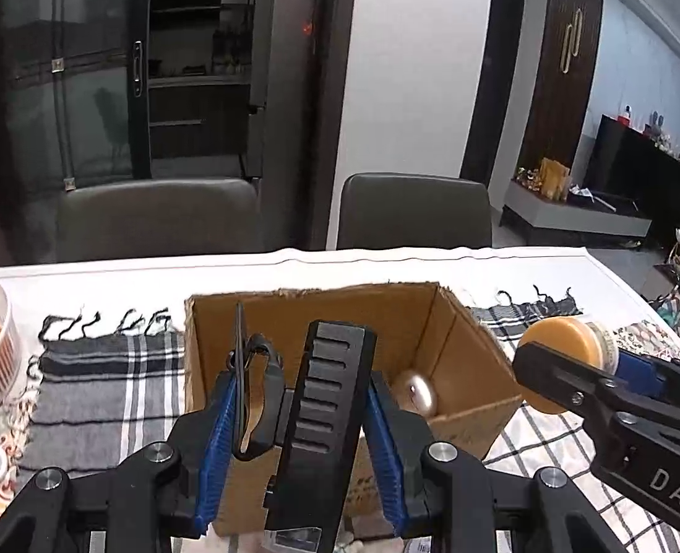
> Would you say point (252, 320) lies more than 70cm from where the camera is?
No
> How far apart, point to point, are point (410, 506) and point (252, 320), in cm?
27cm
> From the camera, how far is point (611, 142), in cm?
256cm
